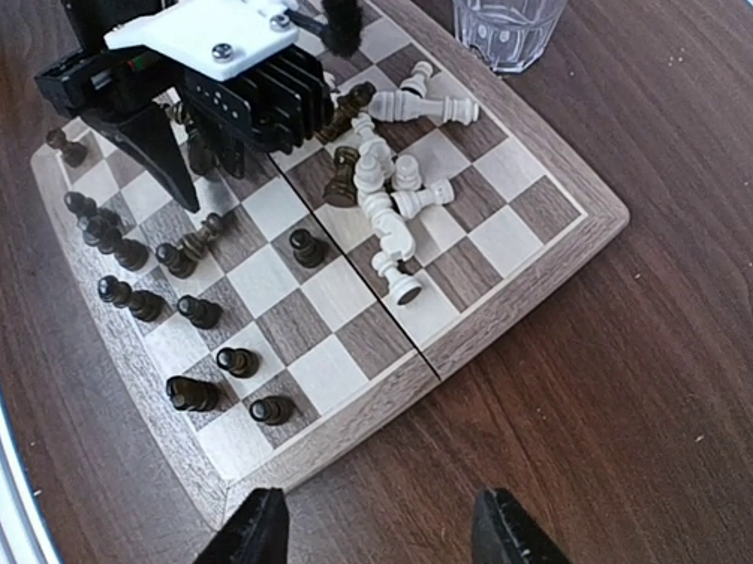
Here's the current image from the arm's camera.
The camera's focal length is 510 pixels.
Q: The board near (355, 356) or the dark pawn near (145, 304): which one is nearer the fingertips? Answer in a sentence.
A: In the comparison of the board near (355, 356) and the dark pawn near (145, 304), the gripper's nearest is the board.
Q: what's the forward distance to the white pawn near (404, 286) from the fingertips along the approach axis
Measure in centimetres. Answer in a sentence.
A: The approach depth from the fingertips to the white pawn near (404, 286) is about 15.3 cm.
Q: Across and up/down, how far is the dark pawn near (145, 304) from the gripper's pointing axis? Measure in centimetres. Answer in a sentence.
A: In the end effector's frame, pointing the fingers straight at the dark pawn near (145, 304) calls for a shift of 12.3 cm to the left and 4.5 cm down.
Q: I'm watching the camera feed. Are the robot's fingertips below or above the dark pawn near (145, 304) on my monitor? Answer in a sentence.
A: In the frame, the robot's fingertips are below the dark pawn near (145, 304).
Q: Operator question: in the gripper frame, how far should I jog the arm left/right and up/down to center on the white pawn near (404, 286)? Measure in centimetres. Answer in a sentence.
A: Aligning the claw with the white pawn near (404, 286) in the tool frame takes 1.4 cm to the right and 2.9 cm down.
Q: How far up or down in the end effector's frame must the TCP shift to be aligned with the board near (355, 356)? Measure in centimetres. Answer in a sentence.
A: The up/down offset of the board near (355, 356) from the tool axis, in the gripper's own frame, is 6.4 cm down.
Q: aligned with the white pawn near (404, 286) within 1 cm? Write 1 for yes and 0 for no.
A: 0
